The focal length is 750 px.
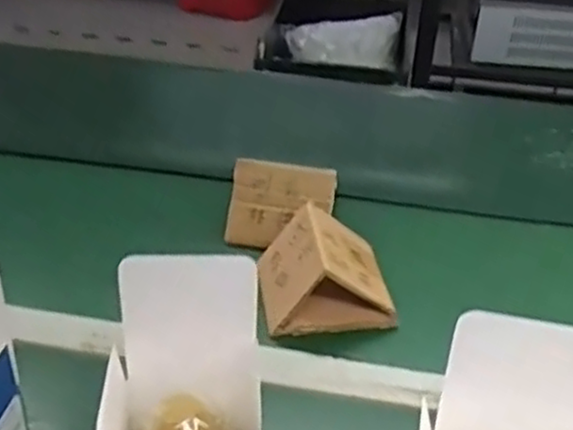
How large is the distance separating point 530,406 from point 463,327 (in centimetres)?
6.1

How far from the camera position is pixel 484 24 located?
2223 mm

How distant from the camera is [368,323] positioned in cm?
65.5

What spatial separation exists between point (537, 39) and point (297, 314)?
180.1 cm

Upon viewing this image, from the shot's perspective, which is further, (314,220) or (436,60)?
(436,60)

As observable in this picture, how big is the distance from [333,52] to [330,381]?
2383mm

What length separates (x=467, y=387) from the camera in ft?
1.36

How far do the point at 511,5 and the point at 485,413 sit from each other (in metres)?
1.96

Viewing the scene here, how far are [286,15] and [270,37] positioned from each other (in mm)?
107

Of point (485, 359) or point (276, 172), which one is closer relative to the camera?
point (485, 359)

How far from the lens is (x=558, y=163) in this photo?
2.975ft

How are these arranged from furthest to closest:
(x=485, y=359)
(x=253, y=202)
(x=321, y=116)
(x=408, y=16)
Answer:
(x=408, y=16), (x=321, y=116), (x=253, y=202), (x=485, y=359)

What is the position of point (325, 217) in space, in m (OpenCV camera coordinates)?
(0.036, 0.002, 0.693)

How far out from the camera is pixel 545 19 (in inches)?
84.76

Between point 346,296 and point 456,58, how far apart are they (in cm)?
184.2

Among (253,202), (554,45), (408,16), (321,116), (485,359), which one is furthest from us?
(408,16)

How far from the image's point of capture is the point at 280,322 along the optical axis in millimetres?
641

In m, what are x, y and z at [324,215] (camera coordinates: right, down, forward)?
(0.035, 0.000, 0.694)

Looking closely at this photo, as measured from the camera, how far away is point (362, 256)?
2.309ft

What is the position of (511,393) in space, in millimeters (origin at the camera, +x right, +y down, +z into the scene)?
(124, 98, 411)

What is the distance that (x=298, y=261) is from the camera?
2.185ft

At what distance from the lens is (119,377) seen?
457 mm
